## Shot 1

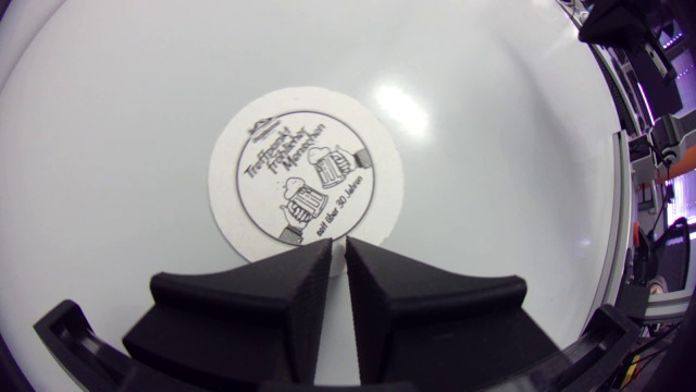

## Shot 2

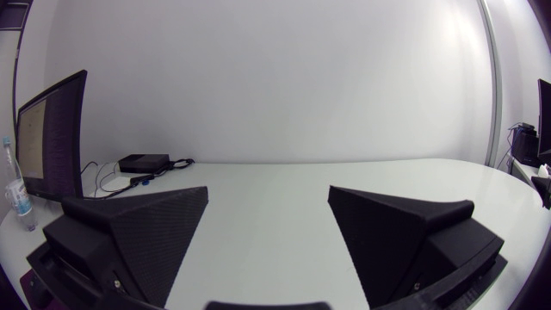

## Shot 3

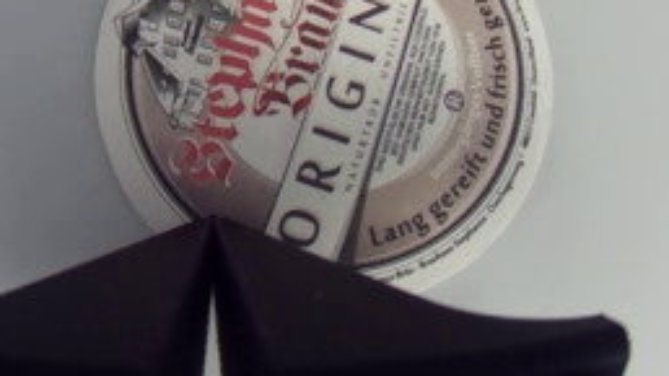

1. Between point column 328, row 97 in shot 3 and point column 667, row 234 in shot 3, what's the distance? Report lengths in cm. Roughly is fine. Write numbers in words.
nine centimetres
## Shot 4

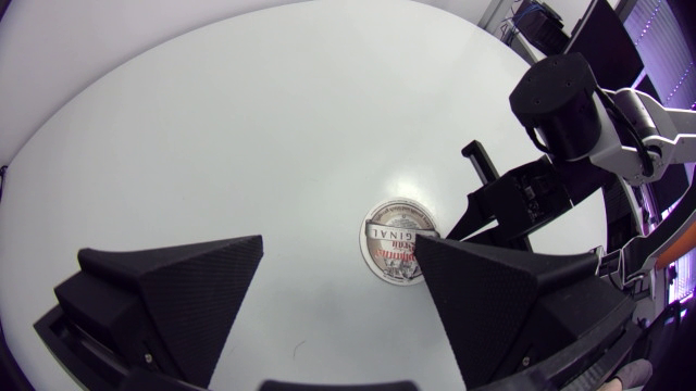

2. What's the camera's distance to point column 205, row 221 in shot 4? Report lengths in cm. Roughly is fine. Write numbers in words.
twenty-three centimetres
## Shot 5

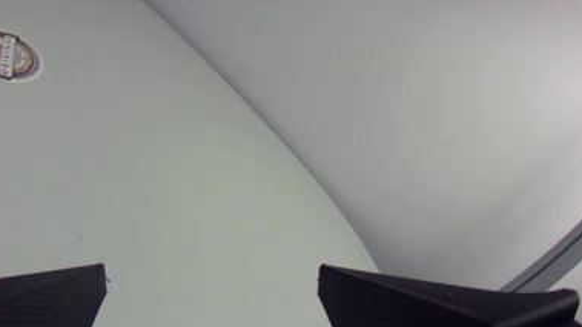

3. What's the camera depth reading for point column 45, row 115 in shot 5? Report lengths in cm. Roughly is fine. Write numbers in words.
twenty-seven centimetres
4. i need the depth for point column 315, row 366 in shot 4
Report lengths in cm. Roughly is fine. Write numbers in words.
eighteen centimetres
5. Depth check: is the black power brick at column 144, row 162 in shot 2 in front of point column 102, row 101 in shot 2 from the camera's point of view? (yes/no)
yes
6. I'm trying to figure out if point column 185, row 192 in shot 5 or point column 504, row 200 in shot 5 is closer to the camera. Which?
point column 185, row 192 in shot 5
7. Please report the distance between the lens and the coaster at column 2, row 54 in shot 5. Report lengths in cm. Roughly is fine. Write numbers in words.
twenty-six centimetres
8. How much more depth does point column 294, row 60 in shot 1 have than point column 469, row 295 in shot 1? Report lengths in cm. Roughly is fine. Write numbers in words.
nine centimetres
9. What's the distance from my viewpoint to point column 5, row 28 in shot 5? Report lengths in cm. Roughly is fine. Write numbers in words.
twenty-eight centimetres
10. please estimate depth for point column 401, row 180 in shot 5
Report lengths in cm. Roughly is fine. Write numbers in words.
eighty-two centimetres
